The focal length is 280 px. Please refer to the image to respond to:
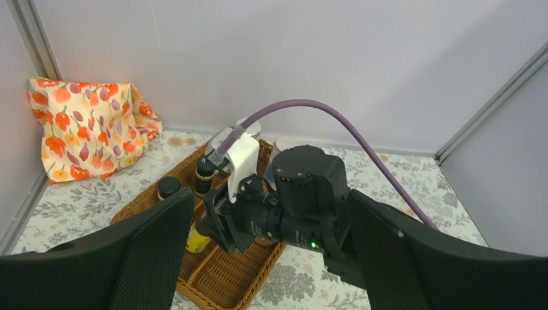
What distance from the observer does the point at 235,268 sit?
1.811 feet

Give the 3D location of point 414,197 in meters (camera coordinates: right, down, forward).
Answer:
(0.417, 0.118, 0.828)

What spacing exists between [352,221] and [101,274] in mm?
109

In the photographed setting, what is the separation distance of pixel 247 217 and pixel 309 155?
0.117 metres

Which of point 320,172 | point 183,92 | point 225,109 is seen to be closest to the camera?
point 320,172

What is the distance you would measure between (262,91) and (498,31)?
603 mm

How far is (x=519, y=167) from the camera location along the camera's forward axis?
30.67 inches

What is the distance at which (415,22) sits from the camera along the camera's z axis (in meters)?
0.633

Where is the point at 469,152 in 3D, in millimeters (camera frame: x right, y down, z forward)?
(655, -20, 928)

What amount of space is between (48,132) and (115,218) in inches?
9.97

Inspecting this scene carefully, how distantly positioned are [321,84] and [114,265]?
720 millimetres

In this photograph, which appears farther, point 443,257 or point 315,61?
point 315,61

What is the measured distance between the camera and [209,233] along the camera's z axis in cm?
40.2

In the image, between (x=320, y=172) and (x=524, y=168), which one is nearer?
(x=320, y=172)

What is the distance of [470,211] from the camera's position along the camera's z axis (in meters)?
0.912

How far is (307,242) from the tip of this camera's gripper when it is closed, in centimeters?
16.9

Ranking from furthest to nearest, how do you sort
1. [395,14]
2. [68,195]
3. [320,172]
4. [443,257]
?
[395,14], [68,195], [320,172], [443,257]

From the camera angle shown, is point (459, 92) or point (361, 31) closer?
point (361, 31)

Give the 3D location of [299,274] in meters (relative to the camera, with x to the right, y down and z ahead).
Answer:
(0.051, 0.247, 0.586)

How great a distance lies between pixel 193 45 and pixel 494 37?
2.419 ft

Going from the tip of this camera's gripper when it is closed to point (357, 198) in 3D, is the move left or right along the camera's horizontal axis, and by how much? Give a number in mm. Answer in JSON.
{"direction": "right", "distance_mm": 42}

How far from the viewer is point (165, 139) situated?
74.3cm

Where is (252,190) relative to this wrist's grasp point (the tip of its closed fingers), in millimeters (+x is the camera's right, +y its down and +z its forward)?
(-27, 23, 204)

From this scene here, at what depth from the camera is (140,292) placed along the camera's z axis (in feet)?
0.290

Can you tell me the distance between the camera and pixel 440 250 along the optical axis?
0.070 metres

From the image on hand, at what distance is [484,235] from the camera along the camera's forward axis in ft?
2.836

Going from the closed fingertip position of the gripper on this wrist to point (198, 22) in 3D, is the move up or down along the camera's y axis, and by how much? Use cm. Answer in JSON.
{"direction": "up", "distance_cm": 30.5}
